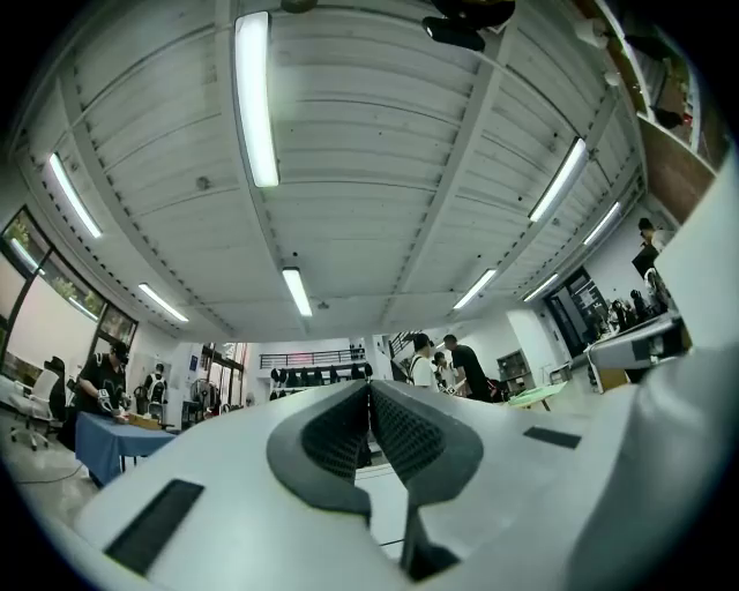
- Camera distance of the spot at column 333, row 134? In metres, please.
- 1.14 meters.
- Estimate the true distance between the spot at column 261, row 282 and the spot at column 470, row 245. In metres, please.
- 3.40 meters.
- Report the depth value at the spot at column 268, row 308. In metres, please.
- 3.19 meters.
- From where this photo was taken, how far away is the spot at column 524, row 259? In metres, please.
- 3.01 meters.
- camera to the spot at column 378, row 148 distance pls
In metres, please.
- 1.30 meters.
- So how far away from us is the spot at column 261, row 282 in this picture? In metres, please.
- 2.53 meters.
